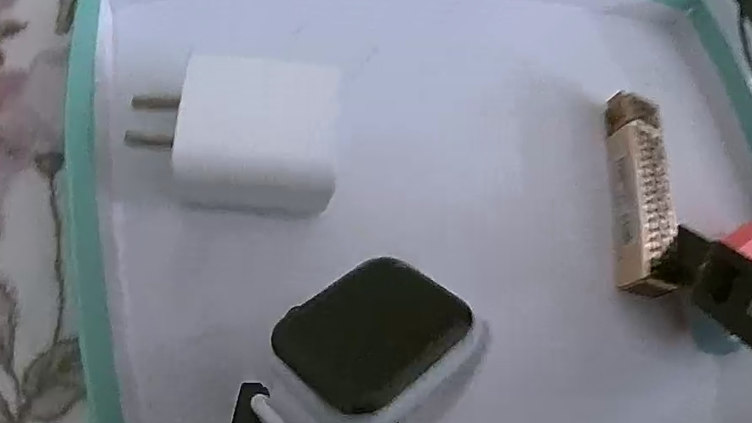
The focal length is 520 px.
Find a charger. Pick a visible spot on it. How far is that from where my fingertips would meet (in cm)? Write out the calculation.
Where the fingertips would meet: at (307, 402), depth ~ 13.1 cm
Charger: at (256, 137), depth ~ 12.6 cm
Ahead = object depth - fingertip depth = 12.6 - 13.1 = -0.5 cm
Right of the fingertips ~ -1.3 cm
Down from the fingertips ~ -6.6 cm
Distance = sqrt(ahead**2 + right**2 + down**2) = sqrt((-0.5)**2 + (-1.3)**2 + (-6.6)**2) = 6.7 cm
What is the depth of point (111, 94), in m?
0.147
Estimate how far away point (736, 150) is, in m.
0.195
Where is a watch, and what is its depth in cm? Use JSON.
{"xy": [371, 341], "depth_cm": 10.2}
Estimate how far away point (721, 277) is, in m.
0.116
